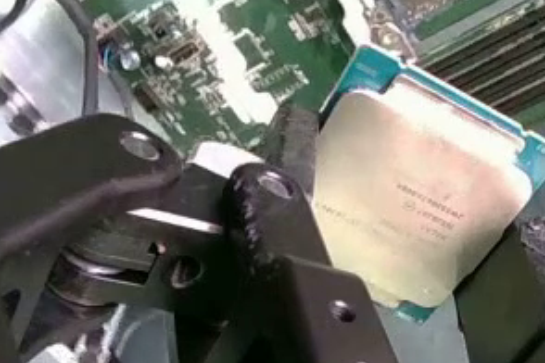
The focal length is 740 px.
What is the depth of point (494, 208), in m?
0.143
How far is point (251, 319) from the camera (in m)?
0.092
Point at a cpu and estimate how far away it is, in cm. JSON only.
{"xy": [421, 206], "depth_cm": 14.4}
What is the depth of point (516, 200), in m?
0.143
